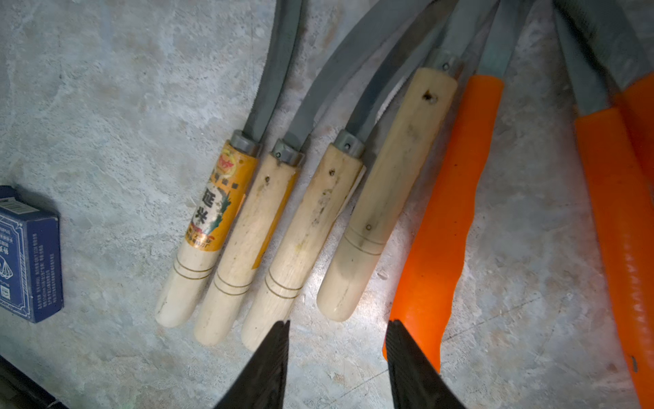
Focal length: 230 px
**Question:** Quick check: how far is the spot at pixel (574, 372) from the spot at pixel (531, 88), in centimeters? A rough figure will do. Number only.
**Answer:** 14

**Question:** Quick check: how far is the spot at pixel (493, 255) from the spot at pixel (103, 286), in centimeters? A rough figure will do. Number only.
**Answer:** 30

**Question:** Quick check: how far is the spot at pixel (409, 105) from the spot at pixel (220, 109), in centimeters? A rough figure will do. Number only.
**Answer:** 11

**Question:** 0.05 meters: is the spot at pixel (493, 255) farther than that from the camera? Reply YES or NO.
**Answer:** YES

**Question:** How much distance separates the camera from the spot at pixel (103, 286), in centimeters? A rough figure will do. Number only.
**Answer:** 20

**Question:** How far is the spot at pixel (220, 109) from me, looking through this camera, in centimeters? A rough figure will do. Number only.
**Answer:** 14

